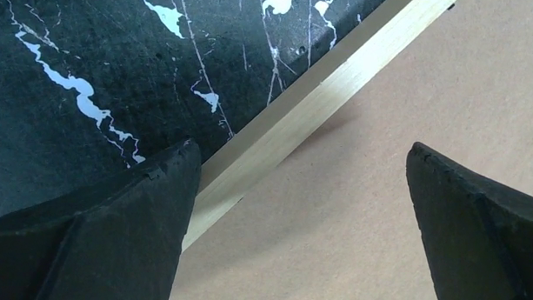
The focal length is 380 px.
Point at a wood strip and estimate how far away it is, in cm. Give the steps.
Position in the image: (249, 156)
Opposite edges: (347, 36), (378, 69)
Size in the image = √((378 - 347)² + (69 - 36)²) = 45 px
Real size ≈ 1.9 cm
Depth = focal length × real size / size in the image = 380 × 1.9 / 45 = 16.0 cm
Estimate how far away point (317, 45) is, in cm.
15.5
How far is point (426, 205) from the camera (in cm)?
12.5
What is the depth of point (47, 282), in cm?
6.3
